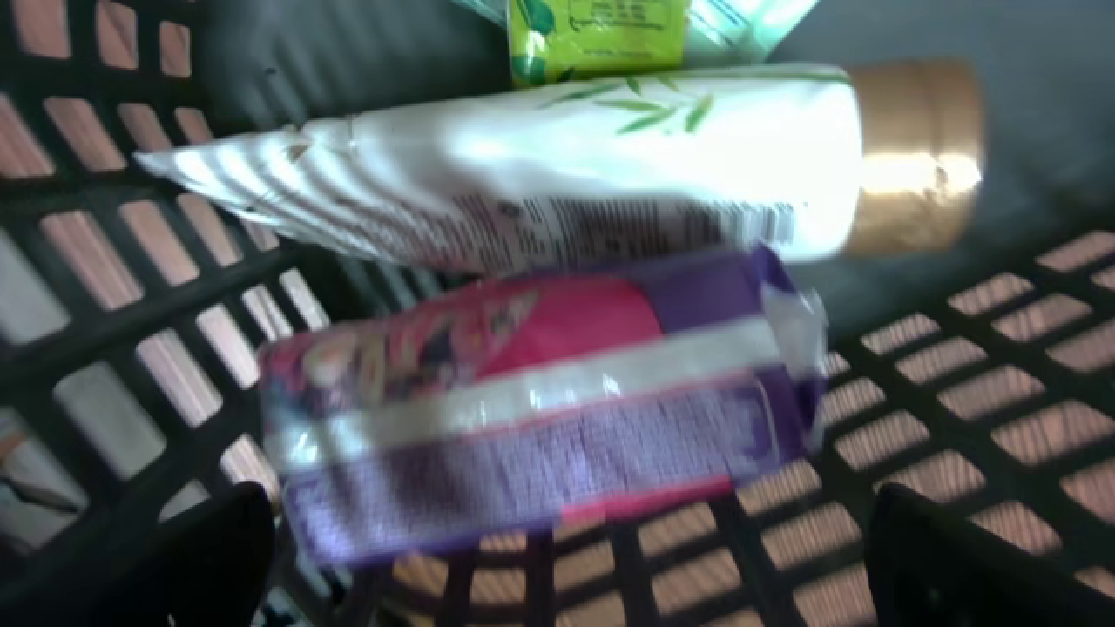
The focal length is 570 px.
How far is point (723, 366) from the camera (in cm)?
10.9
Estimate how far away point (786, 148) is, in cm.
12.8
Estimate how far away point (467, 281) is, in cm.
21.9
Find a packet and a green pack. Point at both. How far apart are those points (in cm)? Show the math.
Packet: pixel (554, 399), depth ≈ 11.4 cm
Green pack: pixel (579, 37), depth ≈ 15.5 cm
Offset in the image plane ≈ 9.3 cm
Depth offset = 15.5 - 11.4 = 4.1 cm
Straight-line distance = sqrt(offset in the image plane^2 + depth offset^2) = sqrt(9.3^2 + 4.1^2) = 10.2 cm
